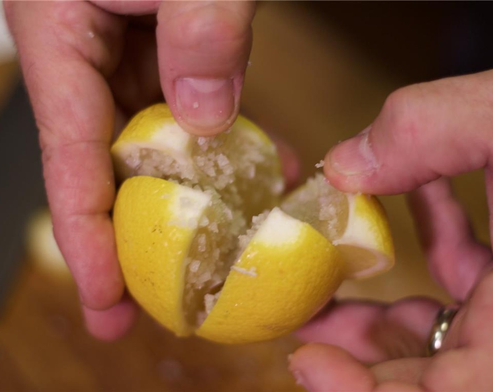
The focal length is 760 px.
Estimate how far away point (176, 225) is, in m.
0.186
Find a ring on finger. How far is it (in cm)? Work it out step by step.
Location: (441, 328)
Endpoints: (428, 355), (452, 303)
Size in pixels = √((452 − 428)² + (355 − 303)²) = 57 px
Physical size ≈ 1.6 cm
Depth = focal length × physical size / size in pixels = 760 × 1.6 / 57 = 21.3 cm
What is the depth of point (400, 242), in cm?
29.0
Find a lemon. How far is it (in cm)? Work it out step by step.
Location: (234, 232)
Endpoints: (119, 191), (384, 270)
Size in pixels = √((384 − 119)² + (270 − 191)²) = 277 px
Physical size ≈ 7.1 cm
Depth = focal length × physical size / size in pixels = 760 × 7.1 / 277 = 19.5 cm
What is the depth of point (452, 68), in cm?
30.1
